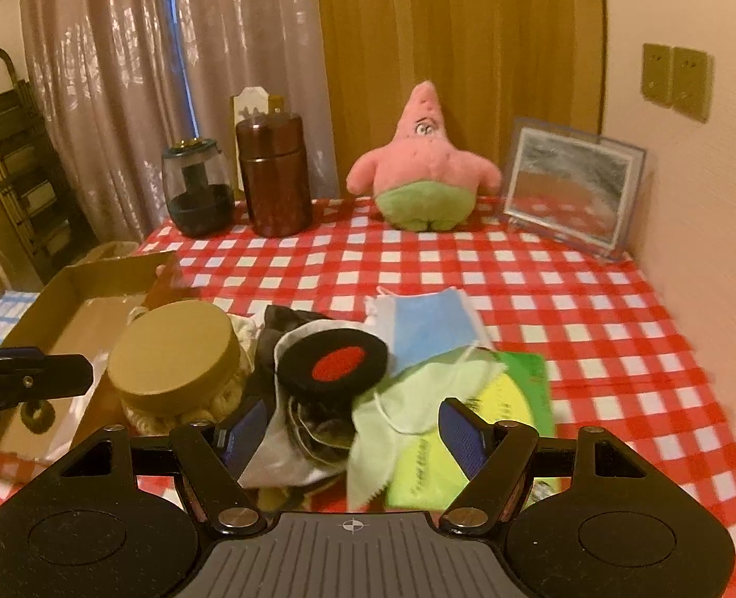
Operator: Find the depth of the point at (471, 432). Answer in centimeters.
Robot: 10.1 centimeters, roughly.
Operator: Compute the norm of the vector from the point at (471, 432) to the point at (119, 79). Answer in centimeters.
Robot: They're about 202.5 centimeters apart.
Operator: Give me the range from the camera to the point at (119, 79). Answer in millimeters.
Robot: It's 1343 millimeters away.
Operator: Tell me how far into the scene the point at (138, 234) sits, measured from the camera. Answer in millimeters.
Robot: 1812 millimeters.
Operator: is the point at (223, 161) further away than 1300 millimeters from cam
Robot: Nope.
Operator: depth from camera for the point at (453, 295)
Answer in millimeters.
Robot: That's 386 millimeters.
